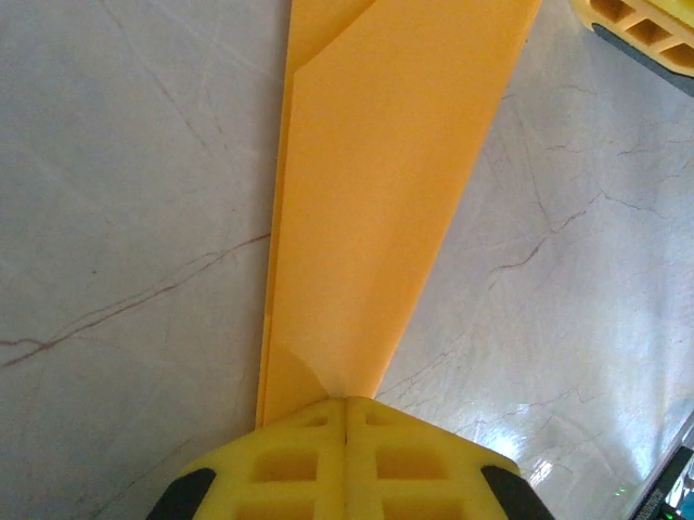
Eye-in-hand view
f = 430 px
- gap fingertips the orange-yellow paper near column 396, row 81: 2.8 in
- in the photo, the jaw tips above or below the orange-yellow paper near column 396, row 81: below
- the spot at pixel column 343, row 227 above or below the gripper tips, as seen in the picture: above
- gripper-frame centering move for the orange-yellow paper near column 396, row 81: right 0.4 in and up 2.7 in
